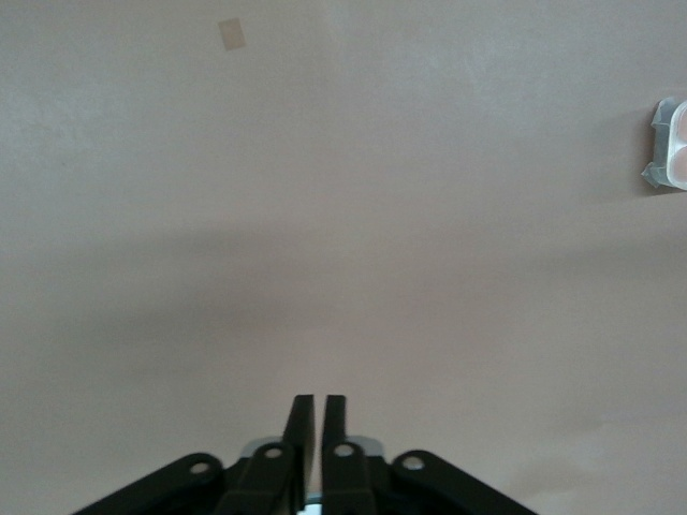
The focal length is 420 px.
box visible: Yep.
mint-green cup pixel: Not found.
